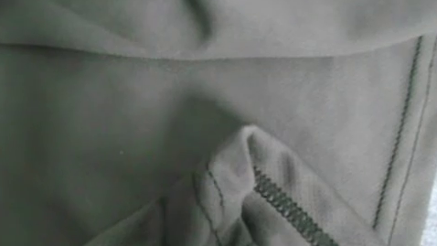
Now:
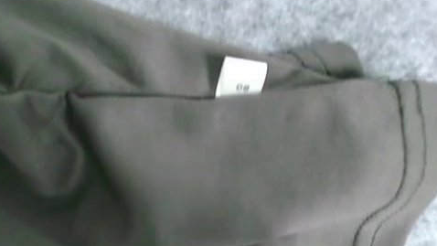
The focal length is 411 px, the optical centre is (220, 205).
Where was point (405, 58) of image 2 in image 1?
out of view
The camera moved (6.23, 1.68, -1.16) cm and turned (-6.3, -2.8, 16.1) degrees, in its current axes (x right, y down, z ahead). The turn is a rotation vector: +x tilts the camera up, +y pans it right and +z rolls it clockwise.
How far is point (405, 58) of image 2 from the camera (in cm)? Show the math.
In image 1: out of view, so can't triangulate
Estimated depth ≈ 16.1 cm
